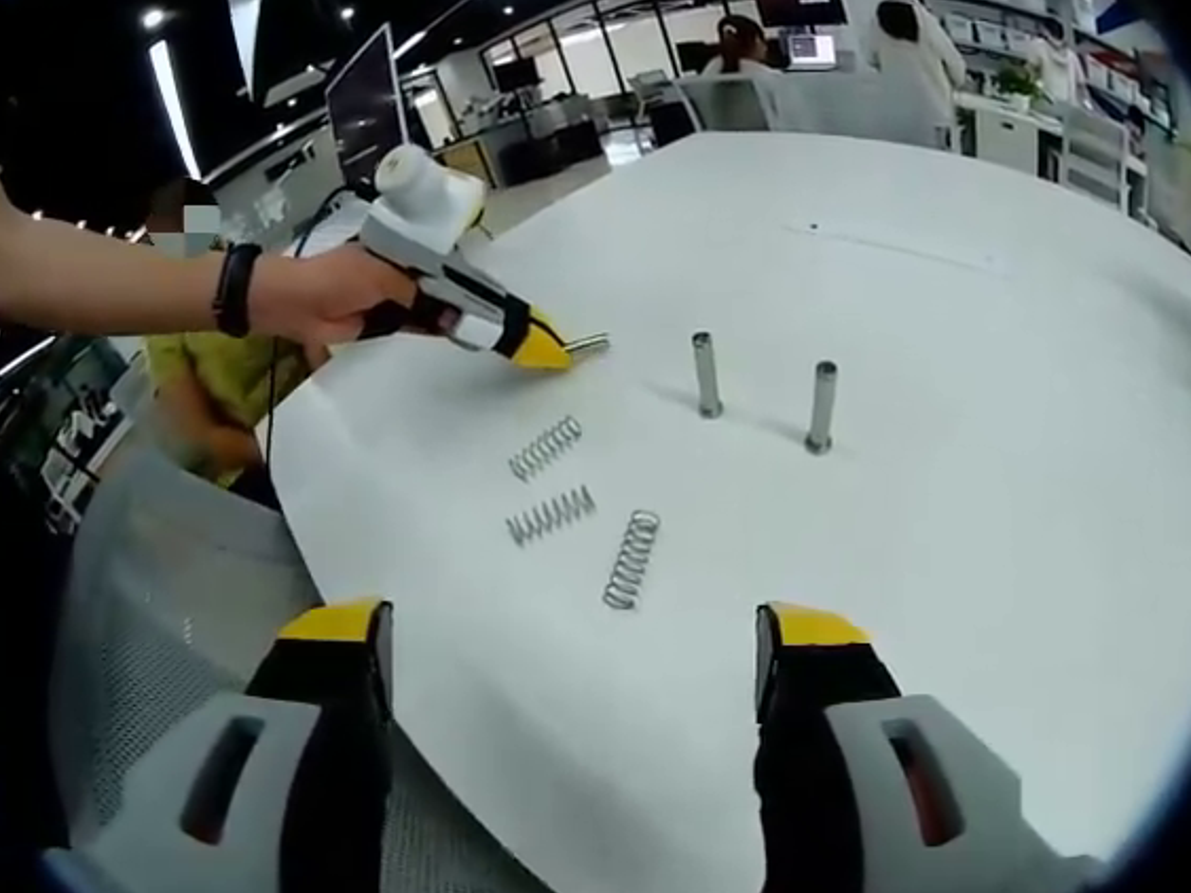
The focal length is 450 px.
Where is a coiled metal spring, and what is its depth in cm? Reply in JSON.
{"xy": [563, 432], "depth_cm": 31.1}
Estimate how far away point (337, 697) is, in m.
0.06
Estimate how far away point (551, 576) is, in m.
0.23
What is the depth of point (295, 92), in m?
3.65
